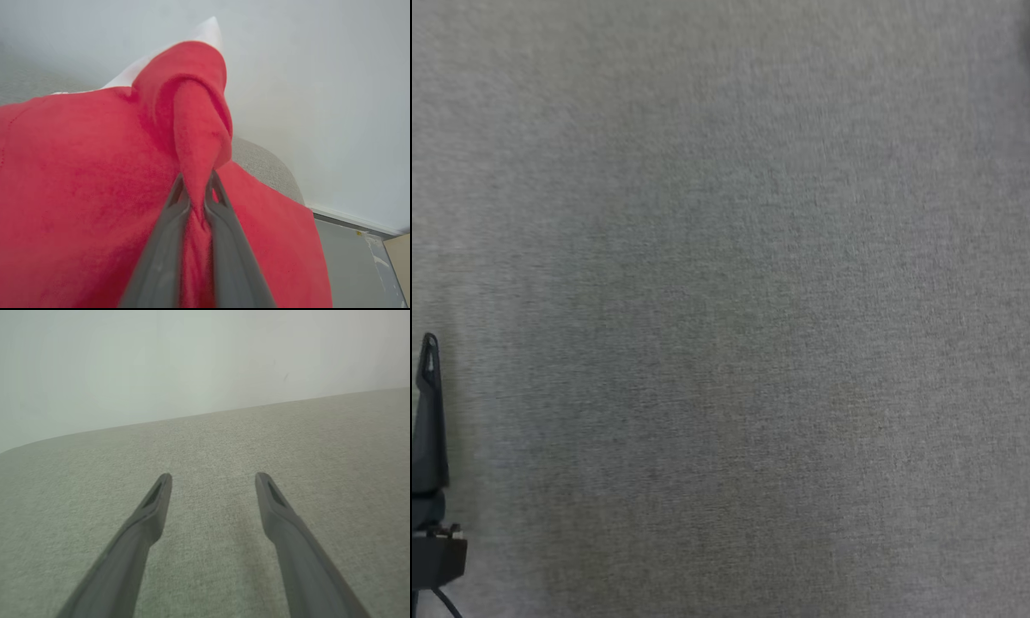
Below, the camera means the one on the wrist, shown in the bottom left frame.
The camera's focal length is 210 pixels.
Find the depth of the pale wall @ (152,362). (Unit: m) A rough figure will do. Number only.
0.45

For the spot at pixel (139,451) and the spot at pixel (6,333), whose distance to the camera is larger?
spot at pixel (6,333)

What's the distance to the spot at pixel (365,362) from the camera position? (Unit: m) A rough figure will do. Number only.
0.51

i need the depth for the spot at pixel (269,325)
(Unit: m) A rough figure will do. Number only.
0.45

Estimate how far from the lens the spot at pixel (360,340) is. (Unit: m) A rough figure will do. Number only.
0.48

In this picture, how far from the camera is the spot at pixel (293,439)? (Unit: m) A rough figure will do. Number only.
0.23

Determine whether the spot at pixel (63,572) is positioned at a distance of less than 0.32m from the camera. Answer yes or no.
Yes.

